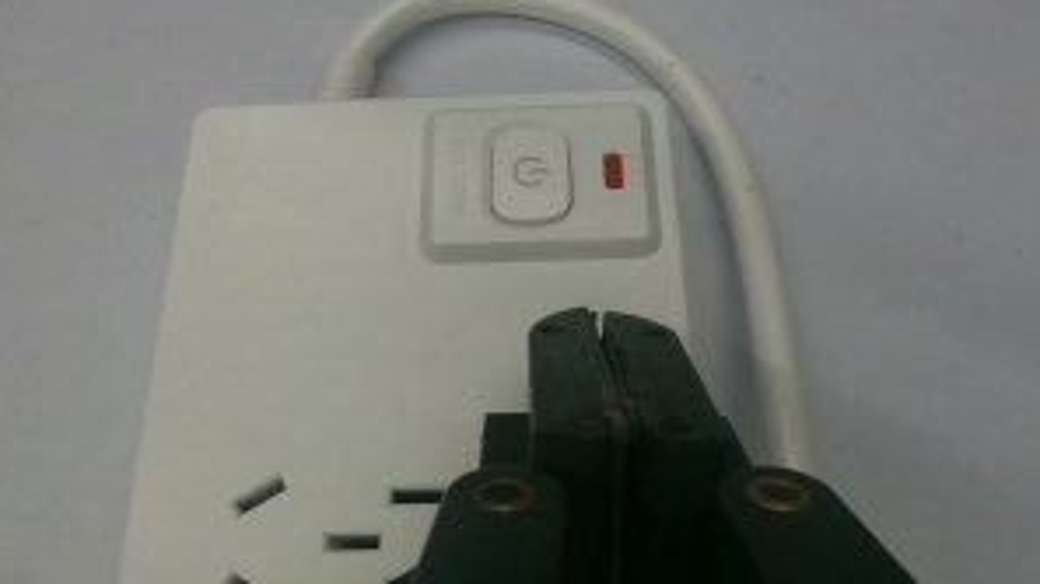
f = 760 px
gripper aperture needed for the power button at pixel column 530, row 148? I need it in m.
0.013 metres

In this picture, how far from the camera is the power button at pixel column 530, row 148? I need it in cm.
12.9 centimetres

